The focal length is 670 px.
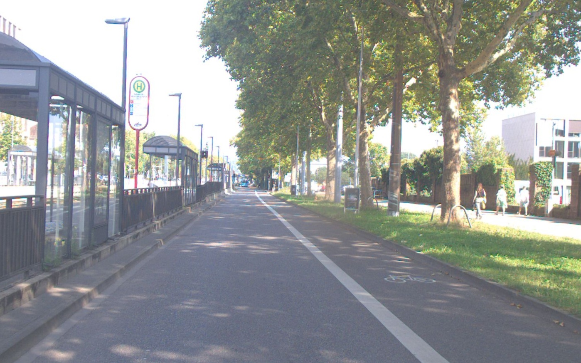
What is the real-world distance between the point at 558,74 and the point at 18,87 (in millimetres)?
24793

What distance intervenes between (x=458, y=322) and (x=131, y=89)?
41.1 feet

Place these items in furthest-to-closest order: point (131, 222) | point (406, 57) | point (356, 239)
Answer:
point (406, 57)
point (356, 239)
point (131, 222)

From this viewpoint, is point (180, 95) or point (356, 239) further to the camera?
point (180, 95)

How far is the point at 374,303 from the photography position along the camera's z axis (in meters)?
8.55

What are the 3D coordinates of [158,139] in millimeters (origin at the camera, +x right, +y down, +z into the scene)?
(-5998, -1837, 30254)

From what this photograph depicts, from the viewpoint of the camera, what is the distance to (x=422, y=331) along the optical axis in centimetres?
701

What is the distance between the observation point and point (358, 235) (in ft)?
64.5

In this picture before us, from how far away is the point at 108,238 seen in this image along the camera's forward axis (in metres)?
12.6

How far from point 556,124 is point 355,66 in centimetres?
1154

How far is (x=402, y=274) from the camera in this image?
37.4 feet

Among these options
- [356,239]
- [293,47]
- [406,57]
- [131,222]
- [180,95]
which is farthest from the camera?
[293,47]

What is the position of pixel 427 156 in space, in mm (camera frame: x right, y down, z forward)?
(11512, -2031, 57073)

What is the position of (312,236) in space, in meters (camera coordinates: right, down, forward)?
(0.63, 1.50, 19.25)

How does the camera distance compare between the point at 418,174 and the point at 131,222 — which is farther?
the point at 418,174

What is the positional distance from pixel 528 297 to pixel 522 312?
53 centimetres

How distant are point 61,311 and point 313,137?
213 feet

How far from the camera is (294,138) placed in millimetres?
64774

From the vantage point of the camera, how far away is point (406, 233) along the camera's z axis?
18.1 meters

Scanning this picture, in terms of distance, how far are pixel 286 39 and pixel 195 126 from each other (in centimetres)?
1115

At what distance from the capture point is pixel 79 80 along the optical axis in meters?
11.0

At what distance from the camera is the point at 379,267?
12427mm

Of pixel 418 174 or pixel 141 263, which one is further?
pixel 418 174
